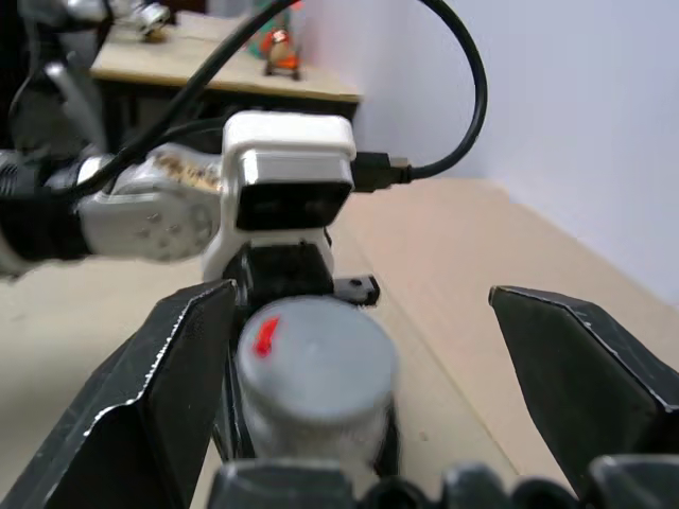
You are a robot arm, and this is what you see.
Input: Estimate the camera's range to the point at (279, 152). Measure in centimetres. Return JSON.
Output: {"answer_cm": 14}
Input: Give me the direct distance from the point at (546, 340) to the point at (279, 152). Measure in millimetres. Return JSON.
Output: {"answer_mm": 98}
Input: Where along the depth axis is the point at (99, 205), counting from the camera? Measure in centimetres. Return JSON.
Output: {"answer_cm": 22}
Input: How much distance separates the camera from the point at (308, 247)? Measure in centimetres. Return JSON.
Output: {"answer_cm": 18}
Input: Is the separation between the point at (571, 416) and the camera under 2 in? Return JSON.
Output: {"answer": false}
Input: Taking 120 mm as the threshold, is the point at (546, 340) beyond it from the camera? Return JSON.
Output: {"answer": false}
